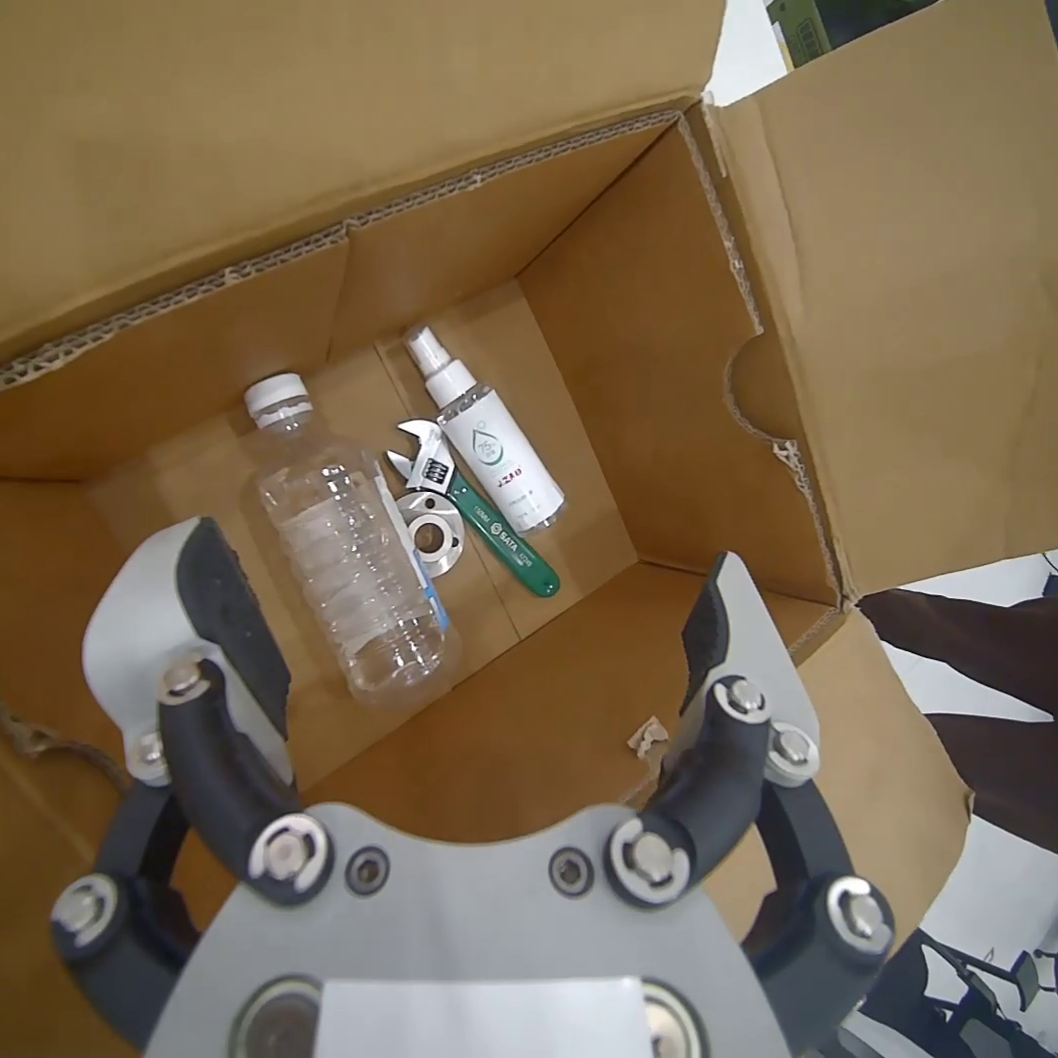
Q: To stop the white cap at pixel (272,391) from being pushed sideways into the white spray bottle at pixel (485,435), which side of the white cap at pixel (272,391) should a stopper go on, right or left, as the camera sees it?
A: right
Q: If the white spray bottle at pixel (485,435) were moved halfway toward the white cap at pixel (272,391), would it then be left of the white cap at pixel (272,391) in the camera's view?
A: no
